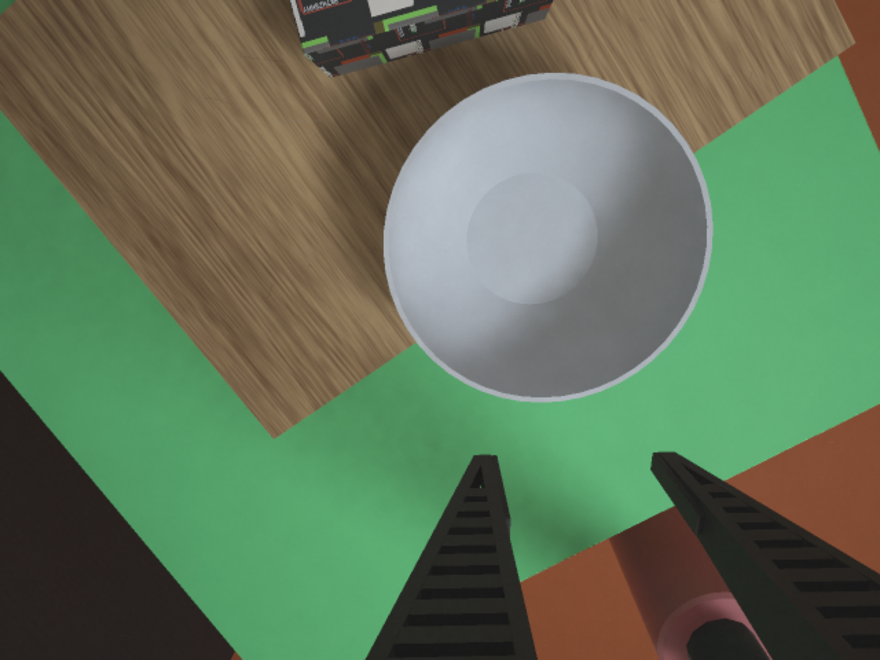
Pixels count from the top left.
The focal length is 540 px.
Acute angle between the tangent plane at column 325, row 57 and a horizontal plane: 90 degrees
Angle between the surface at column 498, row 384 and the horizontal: 82 degrees
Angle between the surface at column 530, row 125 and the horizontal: 45 degrees
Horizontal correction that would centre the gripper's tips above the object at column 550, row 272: 0.034 m
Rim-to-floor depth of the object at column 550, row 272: 0.060 m
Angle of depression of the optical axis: 76 degrees
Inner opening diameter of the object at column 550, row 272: 0.167 m
